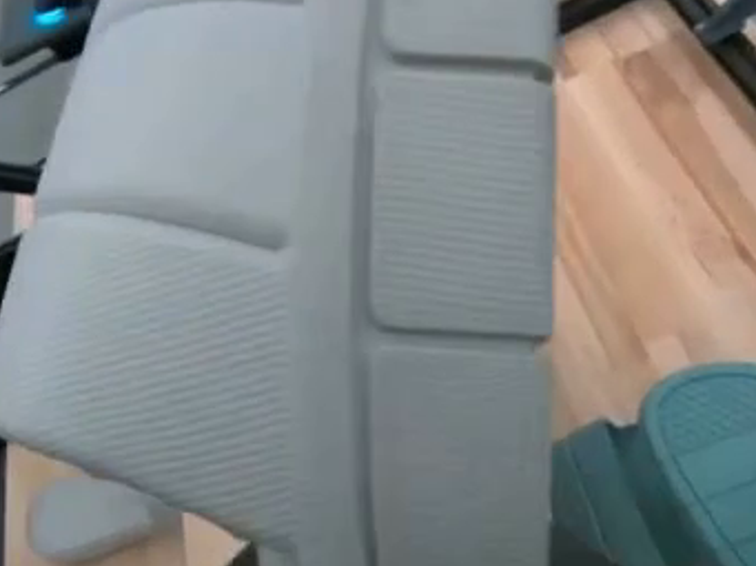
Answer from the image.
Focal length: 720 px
**If a crop box centered on the teal slide at 746,489 were slid until it was centered on the grey slide at 273,331, would it slide left or right?**
Left

**Does hugging the right side of the frame give more or less clearance from the teal slide at 746,489 than hugging the left side?**
Less

**Suppose a radar at the camera lens pinged once. Would the echo off the grey slide at 273,331 arrive before the echo off the teal slide at 746,489?**
Yes

**If the camera focused exactly on the teal slide at 746,489, would the grey slide at 273,331 be blurred because it lies behind the focus or in front of the focus?**
In front of the focus

